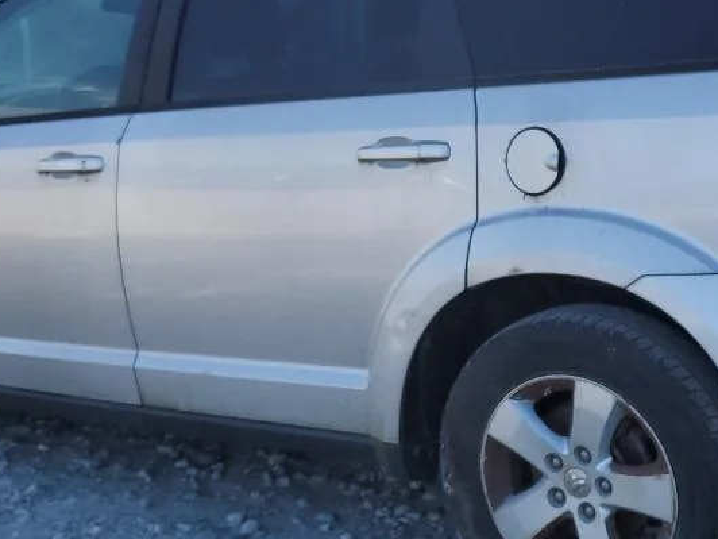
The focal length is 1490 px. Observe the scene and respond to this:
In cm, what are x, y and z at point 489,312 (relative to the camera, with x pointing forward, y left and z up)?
(385, -34, -11)

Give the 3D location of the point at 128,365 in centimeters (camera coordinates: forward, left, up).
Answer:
(447, 67, -28)

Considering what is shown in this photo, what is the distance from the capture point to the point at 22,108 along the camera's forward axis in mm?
4739

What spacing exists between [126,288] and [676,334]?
1729 mm

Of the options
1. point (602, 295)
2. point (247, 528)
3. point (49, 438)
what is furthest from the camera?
point (49, 438)

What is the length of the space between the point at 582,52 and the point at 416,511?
1679mm

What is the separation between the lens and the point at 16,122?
4.72 m

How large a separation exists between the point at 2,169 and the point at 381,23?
1.42m

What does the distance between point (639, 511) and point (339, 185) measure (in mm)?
1131

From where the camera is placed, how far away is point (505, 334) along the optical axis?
363 cm

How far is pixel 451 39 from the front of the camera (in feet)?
12.4

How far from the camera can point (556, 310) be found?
358cm

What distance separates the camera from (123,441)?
5.45 metres

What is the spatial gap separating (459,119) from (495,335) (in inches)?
21.4

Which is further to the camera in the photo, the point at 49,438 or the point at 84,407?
the point at 49,438

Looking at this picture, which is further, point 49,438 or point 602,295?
point 49,438

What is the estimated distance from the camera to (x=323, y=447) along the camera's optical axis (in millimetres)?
4123

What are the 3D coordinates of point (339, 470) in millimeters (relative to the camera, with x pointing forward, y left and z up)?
(5005, 62, -668)

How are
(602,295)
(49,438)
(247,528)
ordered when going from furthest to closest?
(49,438), (247,528), (602,295)

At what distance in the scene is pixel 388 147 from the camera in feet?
12.4

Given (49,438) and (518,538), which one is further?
(49,438)

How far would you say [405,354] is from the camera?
384 centimetres

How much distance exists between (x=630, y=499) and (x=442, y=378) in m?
0.67
